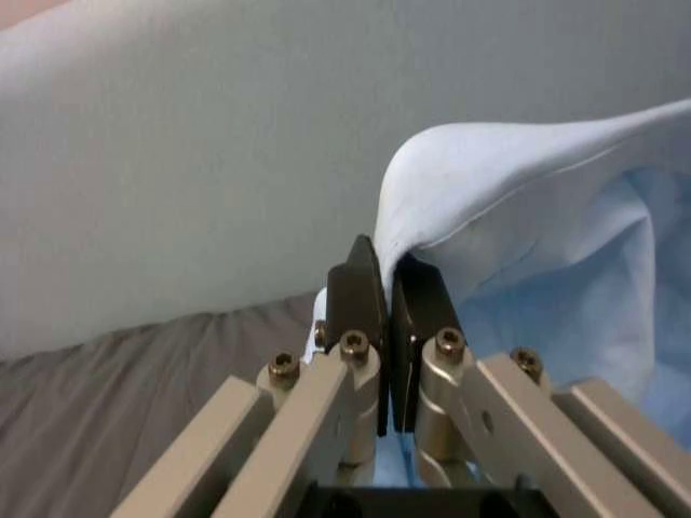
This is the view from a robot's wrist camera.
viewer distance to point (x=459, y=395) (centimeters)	9
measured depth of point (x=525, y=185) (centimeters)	12
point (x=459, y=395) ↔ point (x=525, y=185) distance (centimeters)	6
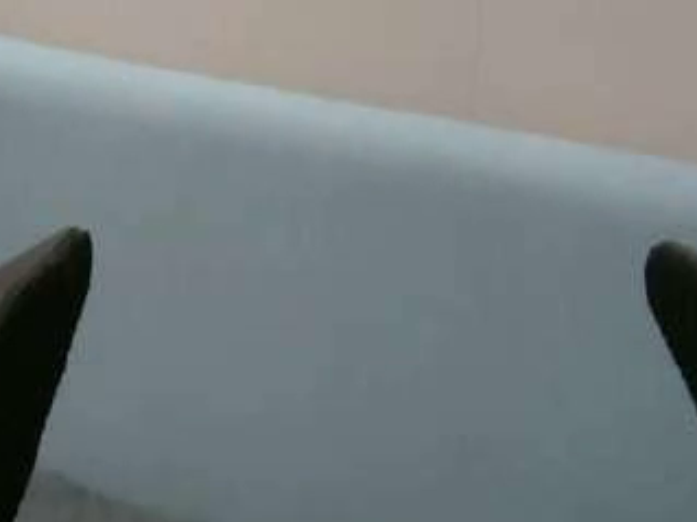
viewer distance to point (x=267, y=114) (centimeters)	78
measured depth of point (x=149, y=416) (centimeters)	81
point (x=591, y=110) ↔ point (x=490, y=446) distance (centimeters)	32
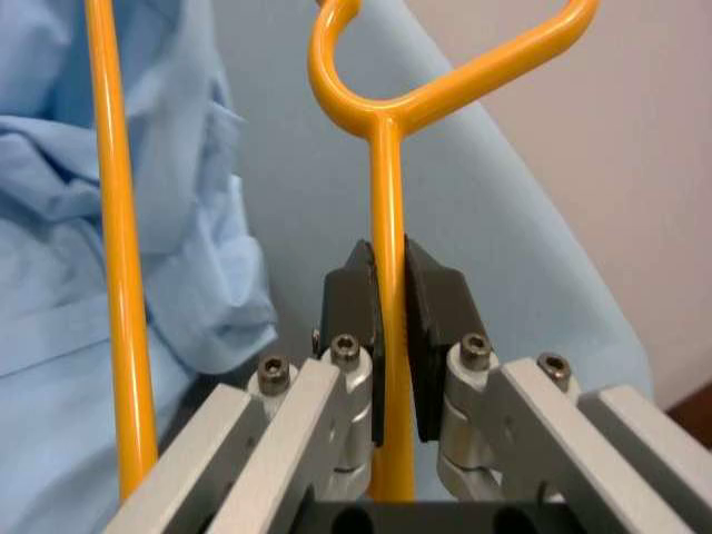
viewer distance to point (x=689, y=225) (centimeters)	52
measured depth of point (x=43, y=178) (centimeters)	28
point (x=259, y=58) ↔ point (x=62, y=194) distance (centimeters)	38
